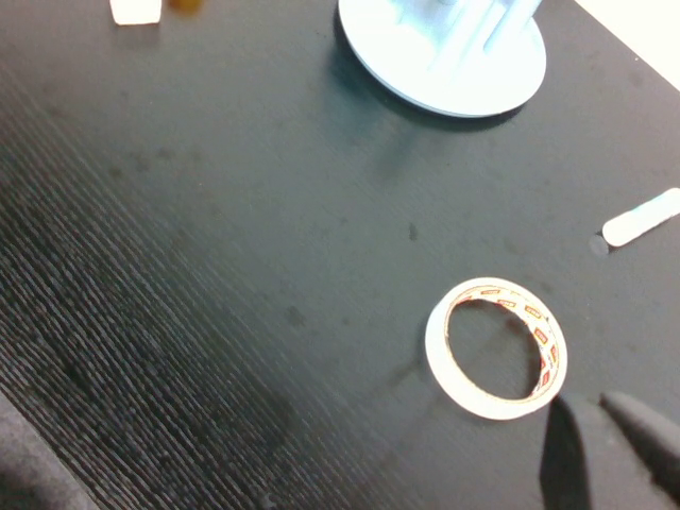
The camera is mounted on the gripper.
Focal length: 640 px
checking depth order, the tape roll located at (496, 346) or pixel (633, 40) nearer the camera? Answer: the tape roll located at (496, 346)
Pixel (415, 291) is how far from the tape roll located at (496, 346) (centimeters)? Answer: about 6.7 cm
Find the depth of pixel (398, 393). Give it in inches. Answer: about 16.0 in
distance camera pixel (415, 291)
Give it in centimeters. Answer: about 44.3 cm
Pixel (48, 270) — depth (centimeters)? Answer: about 38.0 cm
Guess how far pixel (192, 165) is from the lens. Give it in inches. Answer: about 17.3 in
